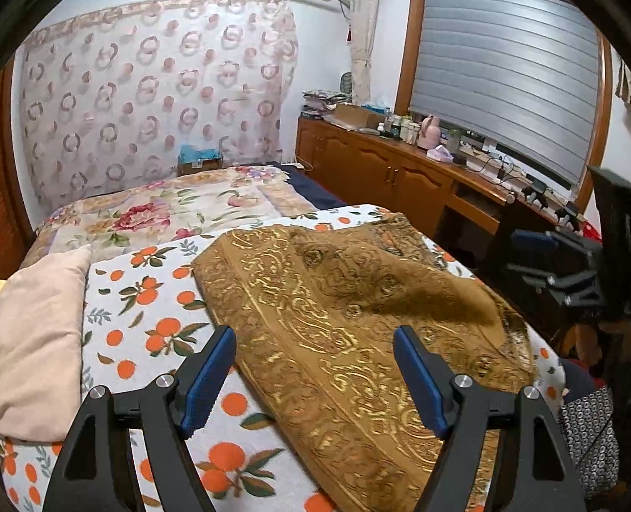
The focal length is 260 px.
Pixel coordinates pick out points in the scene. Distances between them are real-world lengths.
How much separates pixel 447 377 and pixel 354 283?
16.9 centimetres

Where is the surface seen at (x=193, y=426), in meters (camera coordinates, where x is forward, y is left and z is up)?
(0.060, 0.037, -0.052)

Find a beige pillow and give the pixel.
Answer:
(33, 339)

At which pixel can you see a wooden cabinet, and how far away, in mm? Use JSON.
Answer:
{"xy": [404, 173], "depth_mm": 1316}

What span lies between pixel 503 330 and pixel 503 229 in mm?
619

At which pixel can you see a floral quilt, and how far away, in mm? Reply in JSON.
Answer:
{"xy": [174, 210], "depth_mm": 822}

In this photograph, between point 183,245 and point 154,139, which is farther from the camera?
point 154,139

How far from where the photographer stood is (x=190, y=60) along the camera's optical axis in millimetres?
1264

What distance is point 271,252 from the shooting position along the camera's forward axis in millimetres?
249

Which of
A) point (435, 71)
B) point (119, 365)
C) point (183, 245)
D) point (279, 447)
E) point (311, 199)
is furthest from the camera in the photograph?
point (435, 71)

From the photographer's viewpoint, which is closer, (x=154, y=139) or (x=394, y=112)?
(x=154, y=139)

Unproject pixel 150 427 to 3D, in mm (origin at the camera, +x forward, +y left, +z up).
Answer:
(49, 45, -47)

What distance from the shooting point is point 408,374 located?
0.090m

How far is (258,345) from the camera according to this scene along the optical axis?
18.2 cm

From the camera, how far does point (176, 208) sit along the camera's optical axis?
83.6 cm

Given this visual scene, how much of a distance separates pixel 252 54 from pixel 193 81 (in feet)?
1.560

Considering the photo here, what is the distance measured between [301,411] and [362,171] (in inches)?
63.06

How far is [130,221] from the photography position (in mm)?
740

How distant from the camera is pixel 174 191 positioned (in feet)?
3.160

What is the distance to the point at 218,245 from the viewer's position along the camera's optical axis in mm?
259
